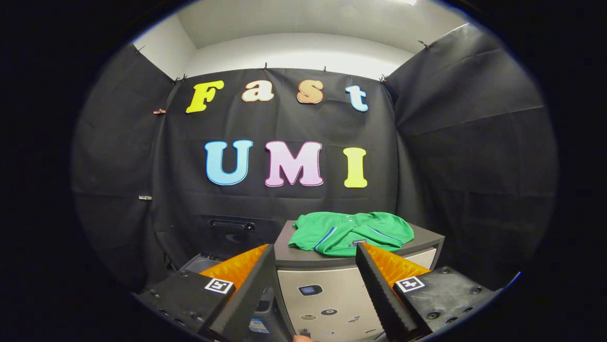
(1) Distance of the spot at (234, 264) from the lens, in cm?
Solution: roughly 9.7 cm
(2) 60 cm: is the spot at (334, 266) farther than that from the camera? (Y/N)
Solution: N
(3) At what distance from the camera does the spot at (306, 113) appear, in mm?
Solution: roughly 1118 mm
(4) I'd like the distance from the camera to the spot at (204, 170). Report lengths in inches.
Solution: roughly 38.3 in
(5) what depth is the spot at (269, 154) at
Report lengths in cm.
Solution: roughly 103.7 cm
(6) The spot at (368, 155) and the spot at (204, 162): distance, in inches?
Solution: roughly 43.9 in
